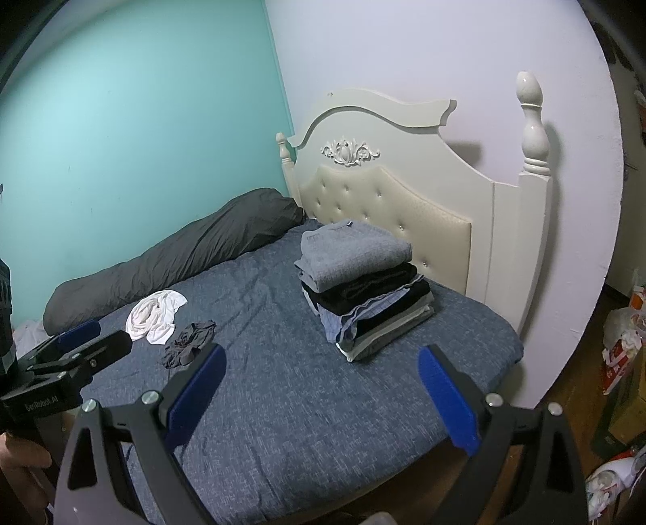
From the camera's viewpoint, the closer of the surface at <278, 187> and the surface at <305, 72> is the surface at <305, 72>.
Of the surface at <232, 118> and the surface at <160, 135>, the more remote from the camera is the surface at <232, 118>.
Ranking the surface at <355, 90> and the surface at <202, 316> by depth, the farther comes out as the surface at <202, 316>.
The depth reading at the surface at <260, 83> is one thousand two hundred one millimetres.
